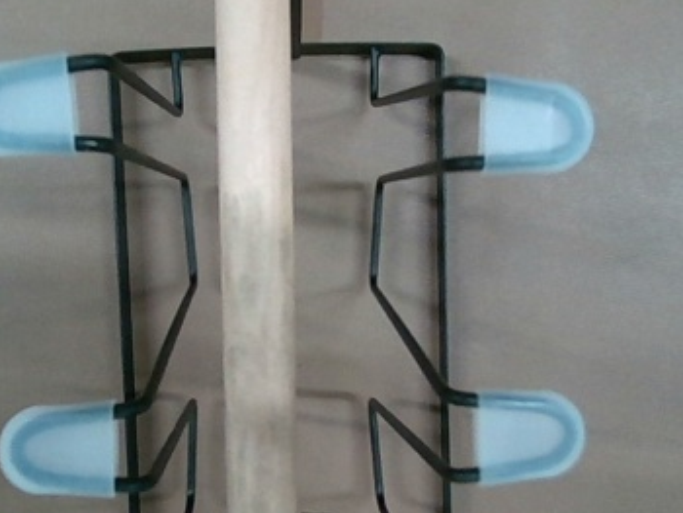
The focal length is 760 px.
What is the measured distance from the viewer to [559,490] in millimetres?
321

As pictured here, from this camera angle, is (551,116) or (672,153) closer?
(551,116)

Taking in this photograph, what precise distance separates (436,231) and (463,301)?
0.03 meters

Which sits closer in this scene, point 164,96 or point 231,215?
point 231,215

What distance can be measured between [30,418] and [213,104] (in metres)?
0.18

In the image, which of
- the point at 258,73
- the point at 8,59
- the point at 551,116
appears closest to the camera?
the point at 258,73

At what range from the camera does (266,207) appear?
0.439 ft

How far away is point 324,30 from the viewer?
1.006ft

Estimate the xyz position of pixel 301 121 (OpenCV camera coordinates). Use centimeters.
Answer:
(-1.6, -5.4, 30.8)

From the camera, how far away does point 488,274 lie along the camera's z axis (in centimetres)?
31.5

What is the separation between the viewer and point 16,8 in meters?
0.30

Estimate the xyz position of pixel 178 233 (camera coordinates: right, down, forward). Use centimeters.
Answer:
(-6.7, -0.9, 30.7)

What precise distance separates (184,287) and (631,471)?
203 millimetres

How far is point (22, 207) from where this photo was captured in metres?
0.30

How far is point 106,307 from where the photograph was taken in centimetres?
30.7

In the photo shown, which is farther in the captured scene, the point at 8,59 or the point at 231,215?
the point at 8,59

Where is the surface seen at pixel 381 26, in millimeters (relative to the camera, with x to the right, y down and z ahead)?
(16, -93, 308)

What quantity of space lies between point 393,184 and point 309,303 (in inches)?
2.35

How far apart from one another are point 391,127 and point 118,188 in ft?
0.37

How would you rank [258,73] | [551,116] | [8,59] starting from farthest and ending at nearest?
1. [8,59]
2. [551,116]
3. [258,73]

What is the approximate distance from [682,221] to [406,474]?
0.16 m

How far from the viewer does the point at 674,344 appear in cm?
32.0

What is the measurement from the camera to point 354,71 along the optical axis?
30.8cm
